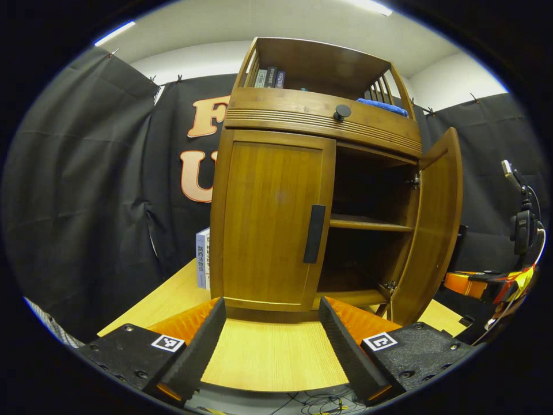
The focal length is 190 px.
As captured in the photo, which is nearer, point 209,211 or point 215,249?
point 215,249

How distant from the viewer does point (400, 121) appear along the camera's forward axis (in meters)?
0.396

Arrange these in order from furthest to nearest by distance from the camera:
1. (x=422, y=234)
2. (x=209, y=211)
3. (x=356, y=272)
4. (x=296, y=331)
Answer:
(x=209, y=211), (x=356, y=272), (x=296, y=331), (x=422, y=234)

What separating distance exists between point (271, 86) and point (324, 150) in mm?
434

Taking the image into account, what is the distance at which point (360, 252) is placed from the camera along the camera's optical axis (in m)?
0.777

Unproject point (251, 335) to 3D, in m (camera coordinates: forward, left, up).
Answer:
(0.413, 0.071, -0.425)

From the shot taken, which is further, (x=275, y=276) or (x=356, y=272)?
(x=356, y=272)

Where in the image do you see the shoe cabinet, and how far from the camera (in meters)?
(275, 212), 0.419 meters

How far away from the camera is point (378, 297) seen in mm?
489

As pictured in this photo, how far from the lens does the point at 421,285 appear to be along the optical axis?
33.1cm

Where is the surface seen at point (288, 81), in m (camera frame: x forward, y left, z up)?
(0.728, -0.063, 0.725)

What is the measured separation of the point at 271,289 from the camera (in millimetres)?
443

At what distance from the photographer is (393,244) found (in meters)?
0.516

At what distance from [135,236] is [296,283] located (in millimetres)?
894

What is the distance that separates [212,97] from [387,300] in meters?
1.429

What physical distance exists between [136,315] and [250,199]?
54.9 centimetres

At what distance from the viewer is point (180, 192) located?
3.158 ft

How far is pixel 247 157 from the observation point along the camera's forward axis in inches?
15.92
